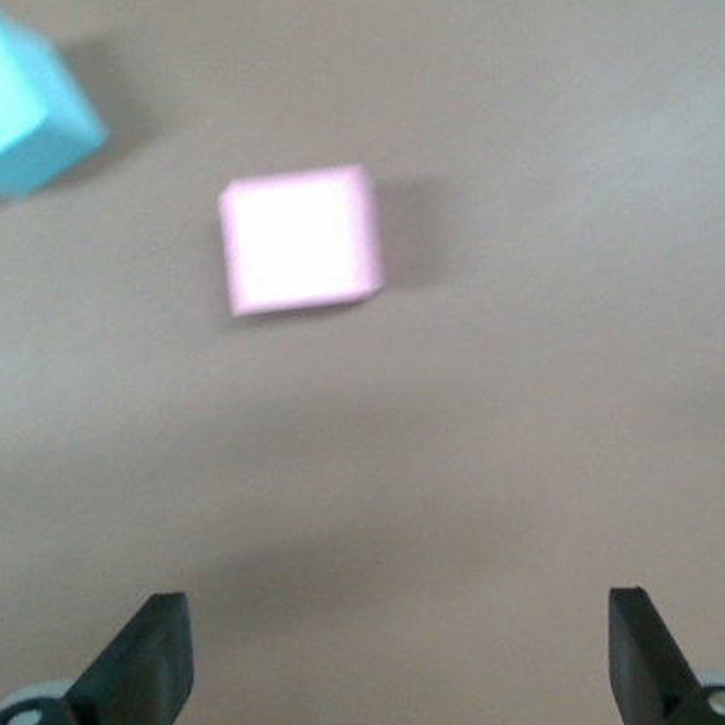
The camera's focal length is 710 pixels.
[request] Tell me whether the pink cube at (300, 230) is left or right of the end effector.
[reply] Left
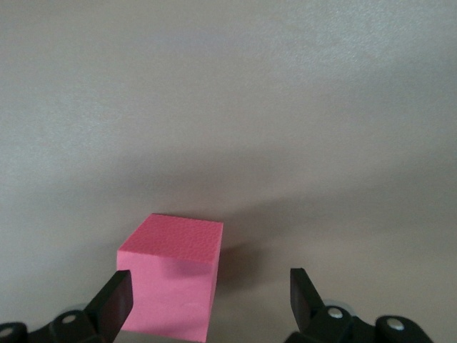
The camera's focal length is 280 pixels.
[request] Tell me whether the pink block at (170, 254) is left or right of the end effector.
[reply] Left
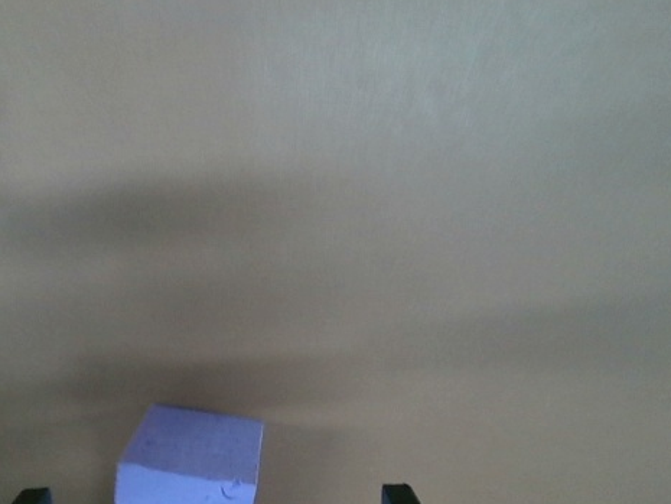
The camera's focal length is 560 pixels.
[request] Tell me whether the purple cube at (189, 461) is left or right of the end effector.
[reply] Left
